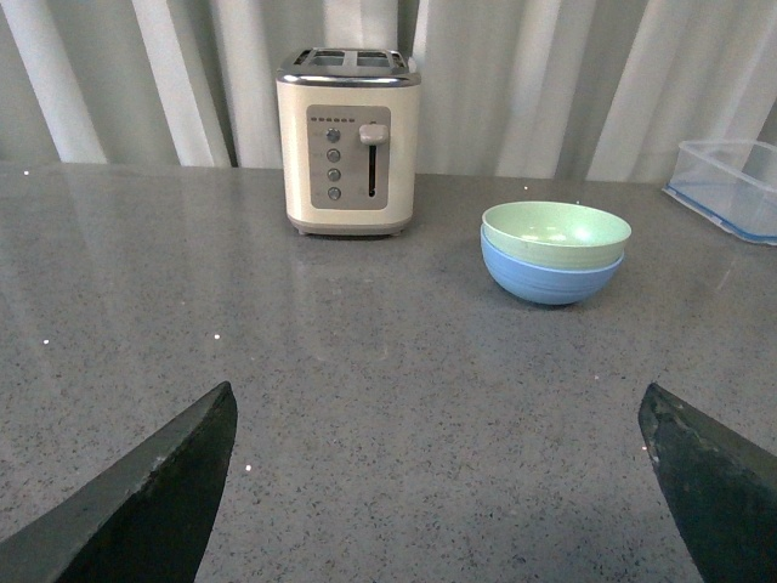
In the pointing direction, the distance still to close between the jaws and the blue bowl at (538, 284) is 30.1 centimeters.
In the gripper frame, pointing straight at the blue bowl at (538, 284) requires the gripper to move down.
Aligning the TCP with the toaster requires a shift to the left.
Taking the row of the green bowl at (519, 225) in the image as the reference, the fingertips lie below it.
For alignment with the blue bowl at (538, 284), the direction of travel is right.
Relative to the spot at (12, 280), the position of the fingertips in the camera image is lower.
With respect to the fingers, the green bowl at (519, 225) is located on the right.
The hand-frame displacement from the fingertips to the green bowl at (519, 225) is 12.8 centimeters right, 11.7 centimeters down and 39.9 centimeters forward.
